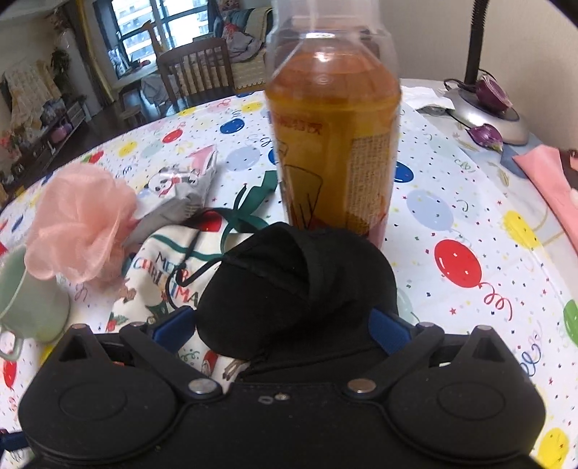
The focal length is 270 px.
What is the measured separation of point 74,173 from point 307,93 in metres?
0.19

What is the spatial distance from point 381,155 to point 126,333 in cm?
12.6

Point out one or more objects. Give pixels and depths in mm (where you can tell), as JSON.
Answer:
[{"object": "black soft fabric pouch", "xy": [299, 281]}, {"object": "pink pouf", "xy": [79, 224], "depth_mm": 166}, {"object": "mug", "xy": [28, 307]}, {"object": "Christmas-print bag", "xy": [159, 281], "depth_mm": 182}, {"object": "amber drink bottle", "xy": [332, 126], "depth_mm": 99}]

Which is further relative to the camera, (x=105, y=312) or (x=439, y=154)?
(x=439, y=154)

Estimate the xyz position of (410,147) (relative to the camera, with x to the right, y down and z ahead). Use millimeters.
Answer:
(156, -127, 293)

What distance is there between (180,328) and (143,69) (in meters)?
3.90

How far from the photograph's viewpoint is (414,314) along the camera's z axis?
17.4 centimetres

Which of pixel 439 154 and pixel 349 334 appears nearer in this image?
pixel 349 334

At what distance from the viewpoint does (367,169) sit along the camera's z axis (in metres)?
0.12

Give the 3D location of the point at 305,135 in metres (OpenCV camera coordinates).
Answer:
(0.008, -0.047, 0.106)

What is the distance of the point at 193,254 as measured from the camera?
0.21m

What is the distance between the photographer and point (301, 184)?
127mm

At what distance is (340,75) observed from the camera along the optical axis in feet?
0.28

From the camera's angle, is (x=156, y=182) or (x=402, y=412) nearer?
(x=402, y=412)

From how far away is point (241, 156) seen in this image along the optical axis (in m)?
0.32

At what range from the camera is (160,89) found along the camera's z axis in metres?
1.87

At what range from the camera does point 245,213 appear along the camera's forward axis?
0.23 metres

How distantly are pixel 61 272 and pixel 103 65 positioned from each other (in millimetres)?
5081
